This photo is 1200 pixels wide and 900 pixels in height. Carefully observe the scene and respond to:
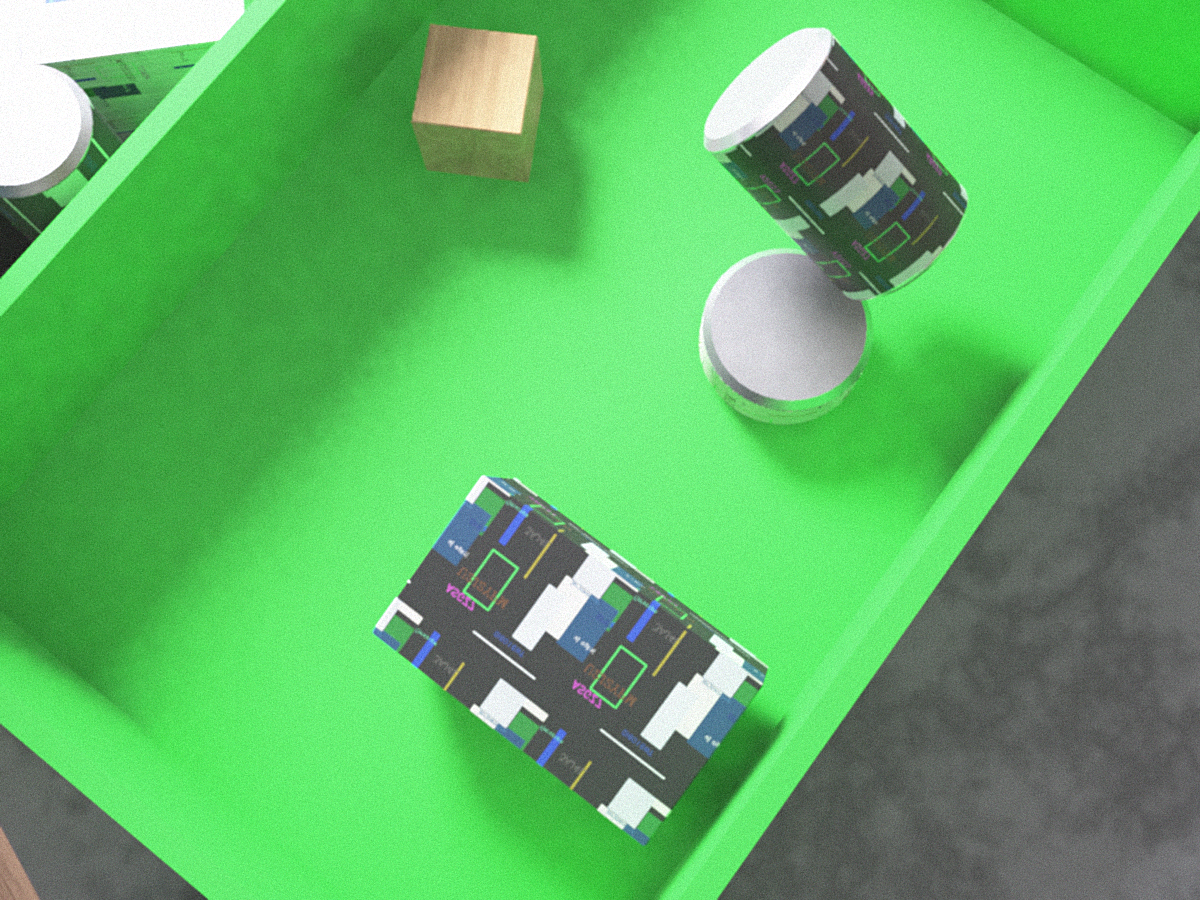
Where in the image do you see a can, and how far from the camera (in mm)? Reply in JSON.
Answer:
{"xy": [836, 166], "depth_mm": 581}

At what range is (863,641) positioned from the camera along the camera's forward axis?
539 millimetres

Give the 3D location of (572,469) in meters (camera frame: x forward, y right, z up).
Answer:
(0.678, -0.014, -0.010)

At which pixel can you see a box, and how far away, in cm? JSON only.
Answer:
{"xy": [572, 654], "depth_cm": 58.4}

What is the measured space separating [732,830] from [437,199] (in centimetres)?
37.0

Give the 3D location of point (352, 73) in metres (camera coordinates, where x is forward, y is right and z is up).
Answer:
(0.708, -0.131, 0.200)

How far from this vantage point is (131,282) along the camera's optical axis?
0.65 metres

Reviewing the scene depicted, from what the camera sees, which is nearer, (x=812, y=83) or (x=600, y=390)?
(x=812, y=83)

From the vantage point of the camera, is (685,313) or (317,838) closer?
(317,838)

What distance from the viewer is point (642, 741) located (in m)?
0.58

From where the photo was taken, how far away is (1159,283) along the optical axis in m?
0.70

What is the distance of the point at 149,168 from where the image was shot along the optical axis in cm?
60.5

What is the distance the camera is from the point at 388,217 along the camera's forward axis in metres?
0.71

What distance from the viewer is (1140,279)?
0.57 m

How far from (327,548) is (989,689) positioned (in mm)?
335

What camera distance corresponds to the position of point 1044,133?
71.9cm

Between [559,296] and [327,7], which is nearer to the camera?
[327,7]

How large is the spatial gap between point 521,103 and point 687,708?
0.31m

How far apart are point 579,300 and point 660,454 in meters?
0.09
